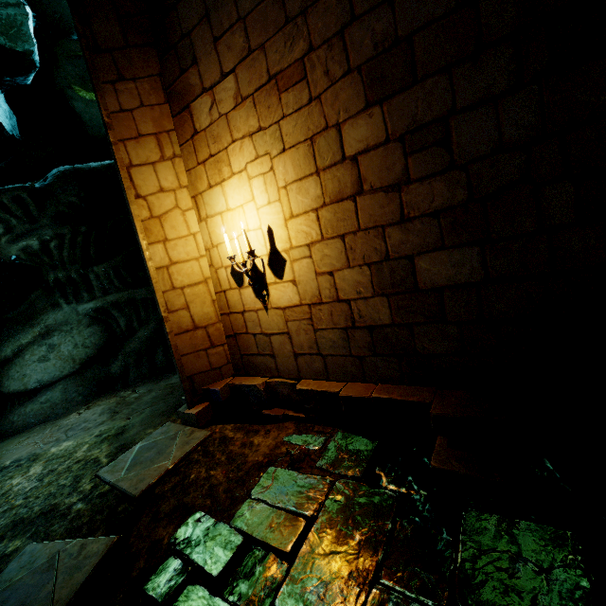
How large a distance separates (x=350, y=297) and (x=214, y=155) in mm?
2450

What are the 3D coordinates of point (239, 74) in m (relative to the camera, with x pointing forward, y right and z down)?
(3.27, -0.69, -2.47)

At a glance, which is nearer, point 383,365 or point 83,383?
point 383,365

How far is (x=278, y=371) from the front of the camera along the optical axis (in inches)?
163

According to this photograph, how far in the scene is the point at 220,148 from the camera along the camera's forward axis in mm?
3678

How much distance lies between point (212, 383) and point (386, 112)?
4.11 meters

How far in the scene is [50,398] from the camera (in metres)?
6.60

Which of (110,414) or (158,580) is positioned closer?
(158,580)

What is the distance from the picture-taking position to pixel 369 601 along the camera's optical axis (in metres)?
1.88

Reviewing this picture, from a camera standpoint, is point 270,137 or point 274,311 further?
point 274,311

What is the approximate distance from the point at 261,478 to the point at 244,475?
241 mm

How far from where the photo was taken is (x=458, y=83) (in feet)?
7.43

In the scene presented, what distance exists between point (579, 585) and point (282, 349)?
10.1ft

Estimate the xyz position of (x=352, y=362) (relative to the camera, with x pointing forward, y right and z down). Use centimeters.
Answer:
(344, 56, 67)

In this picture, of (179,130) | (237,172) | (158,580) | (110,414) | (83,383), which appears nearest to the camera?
(158,580)

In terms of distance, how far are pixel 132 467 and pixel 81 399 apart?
404cm

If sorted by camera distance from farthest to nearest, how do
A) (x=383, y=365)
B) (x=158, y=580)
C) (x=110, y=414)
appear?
1. (x=110, y=414)
2. (x=383, y=365)
3. (x=158, y=580)

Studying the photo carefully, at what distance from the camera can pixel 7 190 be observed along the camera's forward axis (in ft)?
20.4

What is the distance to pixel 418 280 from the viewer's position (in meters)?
2.79

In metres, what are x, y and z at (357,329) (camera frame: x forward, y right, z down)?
(3.29, 0.59, 0.29)

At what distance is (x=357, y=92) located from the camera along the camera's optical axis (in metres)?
2.67

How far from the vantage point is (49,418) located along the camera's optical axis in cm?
648

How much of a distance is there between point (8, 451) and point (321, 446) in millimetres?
5946
